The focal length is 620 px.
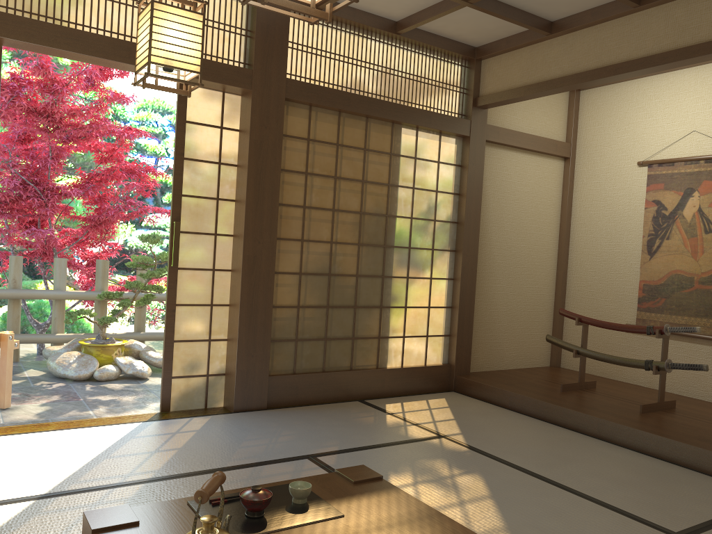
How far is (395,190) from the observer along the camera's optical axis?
5.05 meters

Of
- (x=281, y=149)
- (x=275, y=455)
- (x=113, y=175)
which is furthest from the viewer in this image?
(x=113, y=175)

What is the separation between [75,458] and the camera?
3.20 meters

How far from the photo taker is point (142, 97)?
9.96m

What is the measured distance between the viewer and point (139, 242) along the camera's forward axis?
10054 millimetres

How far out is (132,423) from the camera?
386 centimetres

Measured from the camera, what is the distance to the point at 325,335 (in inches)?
187

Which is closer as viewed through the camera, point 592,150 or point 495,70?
point 495,70

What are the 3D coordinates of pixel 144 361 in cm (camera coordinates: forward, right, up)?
(594, -204, -91)

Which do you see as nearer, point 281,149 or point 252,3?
point 252,3

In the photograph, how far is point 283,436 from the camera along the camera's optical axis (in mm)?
3795

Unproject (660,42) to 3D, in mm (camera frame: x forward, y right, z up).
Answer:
(4015, 1981, 1465)

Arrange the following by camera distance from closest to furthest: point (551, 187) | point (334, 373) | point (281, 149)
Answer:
point (281, 149), point (334, 373), point (551, 187)

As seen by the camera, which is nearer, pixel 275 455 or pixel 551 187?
pixel 275 455

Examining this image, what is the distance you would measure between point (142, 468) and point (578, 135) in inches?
198

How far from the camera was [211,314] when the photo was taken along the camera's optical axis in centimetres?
435

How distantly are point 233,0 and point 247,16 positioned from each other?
137 millimetres

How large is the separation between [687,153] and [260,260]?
3.70m

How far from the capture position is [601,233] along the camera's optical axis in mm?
5869

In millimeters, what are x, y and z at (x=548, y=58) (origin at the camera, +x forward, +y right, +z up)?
(4770, 1487, 1611)

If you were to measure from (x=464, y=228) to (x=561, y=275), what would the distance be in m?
1.41

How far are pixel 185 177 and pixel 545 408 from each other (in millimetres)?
3094

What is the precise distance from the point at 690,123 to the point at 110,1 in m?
4.57
